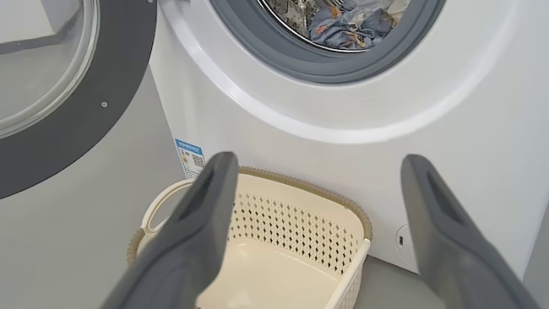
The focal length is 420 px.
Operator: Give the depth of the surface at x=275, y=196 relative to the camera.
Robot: 63.6 cm
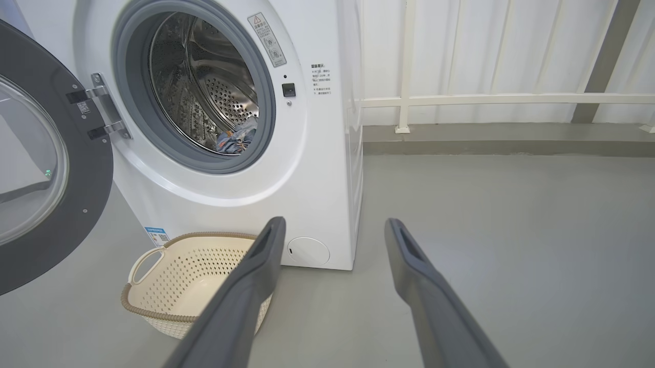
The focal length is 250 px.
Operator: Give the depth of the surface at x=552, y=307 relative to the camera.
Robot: 50.8 cm
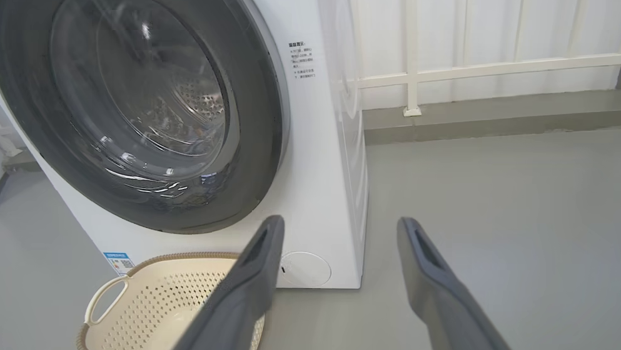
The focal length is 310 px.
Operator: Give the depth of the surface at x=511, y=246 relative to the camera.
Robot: 65.9 cm
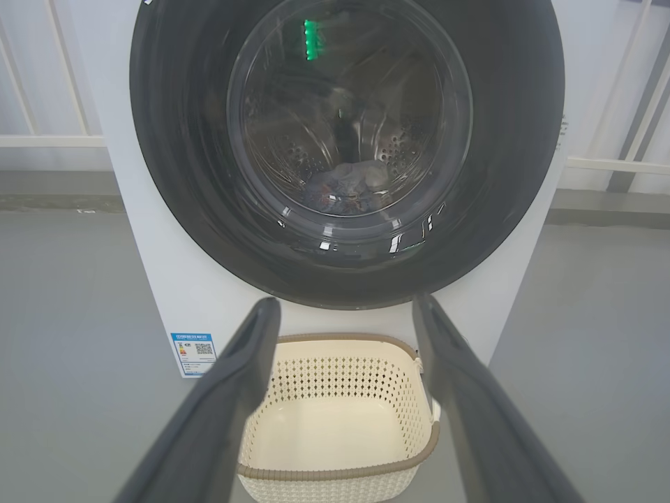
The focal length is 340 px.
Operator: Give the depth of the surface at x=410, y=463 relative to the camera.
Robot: 38.5 cm
